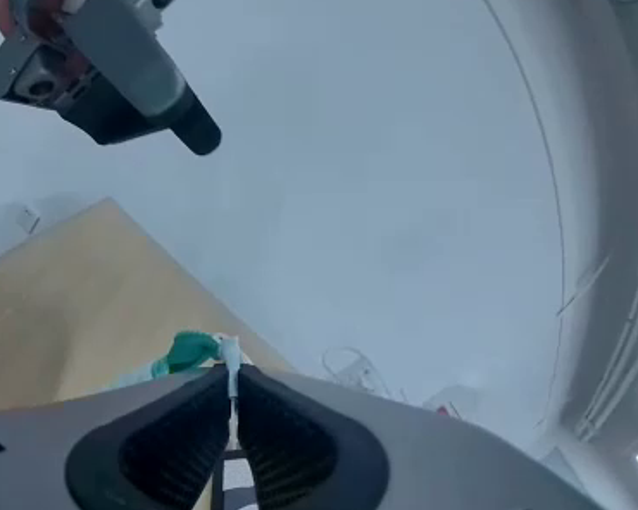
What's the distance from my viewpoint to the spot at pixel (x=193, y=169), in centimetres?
It's 65.0 centimetres away.
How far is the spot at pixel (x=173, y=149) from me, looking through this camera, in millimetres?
608 millimetres or so.
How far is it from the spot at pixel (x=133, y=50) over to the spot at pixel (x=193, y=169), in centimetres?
Best guess: 64.1 centimetres.
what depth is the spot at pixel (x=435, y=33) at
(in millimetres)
It's 689 millimetres away.
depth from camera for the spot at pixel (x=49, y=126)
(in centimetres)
Depth: 44.3 centimetres.
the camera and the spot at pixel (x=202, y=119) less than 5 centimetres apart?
no
